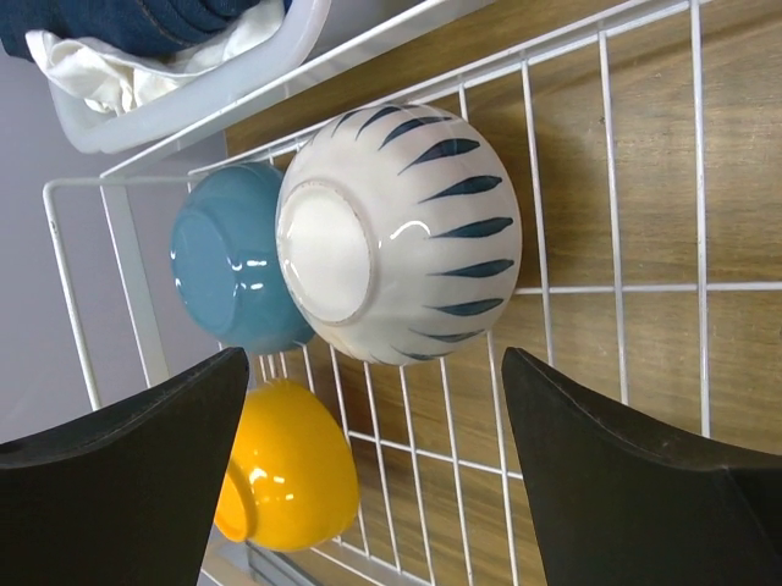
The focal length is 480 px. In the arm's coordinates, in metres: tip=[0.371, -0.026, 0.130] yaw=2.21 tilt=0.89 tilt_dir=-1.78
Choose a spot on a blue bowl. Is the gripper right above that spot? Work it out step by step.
Blue bowl: pixel (232, 275)
Spot straight below the gripper: (435, 332)
Error right in the image ≈ -0.121 m
Error up in the image ≈ 0.006 m
Image right, in the arm's axes = (cos(yaw), sin(yaw)) = (cos(2.21), sin(2.21)) = (-0.597, 0.803)
Image up, in the arm's axes = (-sin(yaw), cos(yaw)) = (-0.803, -0.597)
Move = error right × image right + error up × image up = -0.121 × (-0.597, 0.803) + 0.006 × (-0.803, -0.597) = (0.067, -0.101) m
Goal = tip + move = (0.371, -0.026) + (0.067, -0.101) = (0.438, -0.127) m
Distance to move = √(0.067² + (-0.101)²) = 0.121 m
Lined up (within 0.02 m)? 0.121 ≥ 0.02, so no
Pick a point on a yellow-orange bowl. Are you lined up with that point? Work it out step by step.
Yellow-orange bowl: pixel (288, 471)
Spot straight below the gripper: (435, 332)
Error right in the image ≈ -0.100 m
Error up in the image ≈ -0.105 m
Image right, in the arm's axes = (cos(yaw), sin(yaw)) = (cos(2.21), sin(2.21)) = (-0.597, 0.803)
Image up, in the arm's axes = (-sin(yaw), cos(yaw)) = (-0.803, -0.597)
Move = error right × image right + error up × image up = -0.100 × (-0.597, 0.803) + (-0.105) × (-0.803, -0.597) = (0.144, -0.018) m
Goal = tip + move = (0.371, -0.026) + (0.144, -0.018) = (0.515, -0.044) m
Distance to move = √(0.144² + (-0.018)²) = 0.145 m
Lined up (within 0.02 m)? 0.145 ≥ 0.02, so no
